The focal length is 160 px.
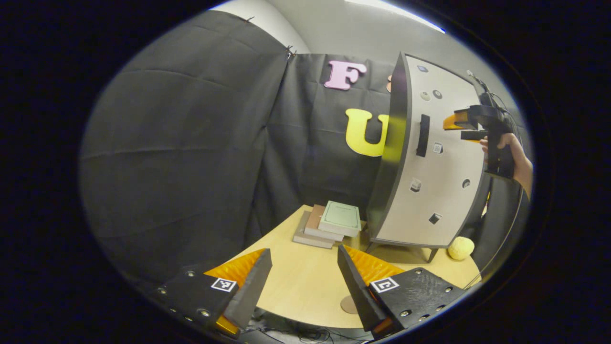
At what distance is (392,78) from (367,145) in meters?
0.48

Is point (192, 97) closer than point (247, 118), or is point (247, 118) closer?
point (192, 97)

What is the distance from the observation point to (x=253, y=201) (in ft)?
3.21

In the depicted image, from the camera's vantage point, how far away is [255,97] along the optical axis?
781mm

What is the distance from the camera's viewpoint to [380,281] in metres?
0.06

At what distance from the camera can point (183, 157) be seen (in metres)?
0.51

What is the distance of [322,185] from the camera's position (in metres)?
0.92

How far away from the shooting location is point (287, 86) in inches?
35.85

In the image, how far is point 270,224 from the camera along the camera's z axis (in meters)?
1.02

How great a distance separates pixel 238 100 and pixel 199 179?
0.52 meters

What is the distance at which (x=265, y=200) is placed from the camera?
1.01 m

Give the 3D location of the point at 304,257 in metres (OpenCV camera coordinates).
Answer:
(0.000, 0.337, 0.479)

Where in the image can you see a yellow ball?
(460, 248)

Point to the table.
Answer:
[305,291]

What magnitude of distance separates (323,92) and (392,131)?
58.8 centimetres

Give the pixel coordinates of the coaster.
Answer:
(350, 304)

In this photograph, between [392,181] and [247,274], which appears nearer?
[247,274]

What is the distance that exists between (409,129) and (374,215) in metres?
0.37

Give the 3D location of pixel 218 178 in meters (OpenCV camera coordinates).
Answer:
(-0.442, 0.022, 0.696)

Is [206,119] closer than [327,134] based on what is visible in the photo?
Yes

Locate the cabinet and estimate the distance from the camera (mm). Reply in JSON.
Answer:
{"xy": [429, 167], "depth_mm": 347}
